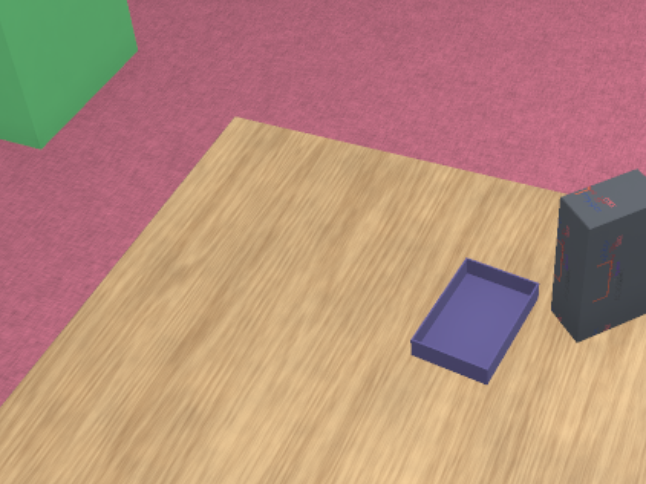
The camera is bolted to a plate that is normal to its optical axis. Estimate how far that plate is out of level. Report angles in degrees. 46°.
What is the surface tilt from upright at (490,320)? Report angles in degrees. 90°.
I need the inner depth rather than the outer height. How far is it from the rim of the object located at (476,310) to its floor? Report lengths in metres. 0.02 meters.
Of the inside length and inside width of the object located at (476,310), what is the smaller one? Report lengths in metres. 0.07 meters.
